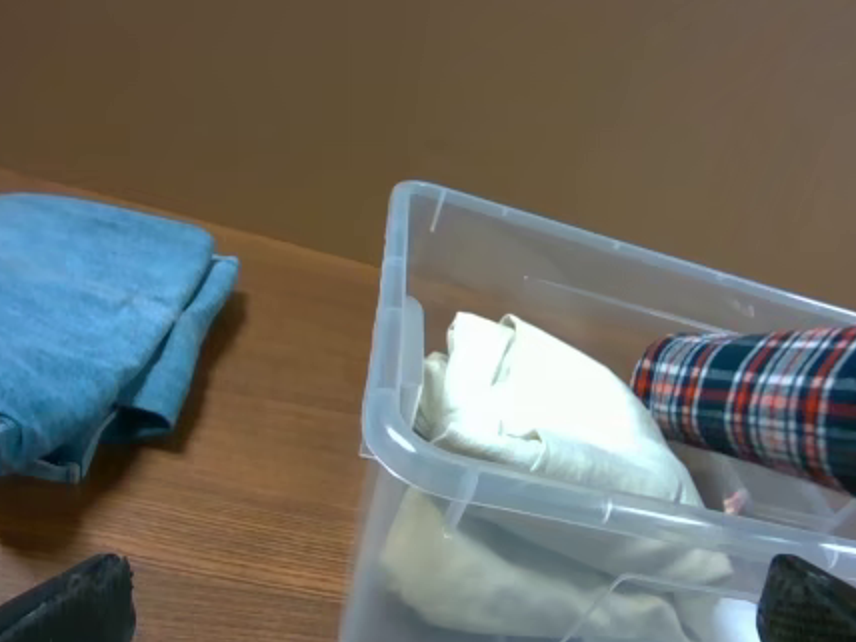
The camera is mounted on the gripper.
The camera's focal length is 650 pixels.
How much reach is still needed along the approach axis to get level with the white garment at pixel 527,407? ~21.2 centimetres
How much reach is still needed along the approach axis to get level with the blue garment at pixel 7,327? ~21.1 centimetres
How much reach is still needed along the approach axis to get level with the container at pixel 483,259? ~33.4 centimetres
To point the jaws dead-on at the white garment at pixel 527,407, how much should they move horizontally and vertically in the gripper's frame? 3.8 centimetres right, 9.4 centimetres down
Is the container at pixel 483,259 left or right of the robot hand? Right
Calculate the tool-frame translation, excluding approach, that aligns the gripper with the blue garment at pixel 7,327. 21.3 centimetres left, 5.0 centimetres down
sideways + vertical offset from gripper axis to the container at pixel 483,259 1.9 centimetres right, 5.5 centimetres down
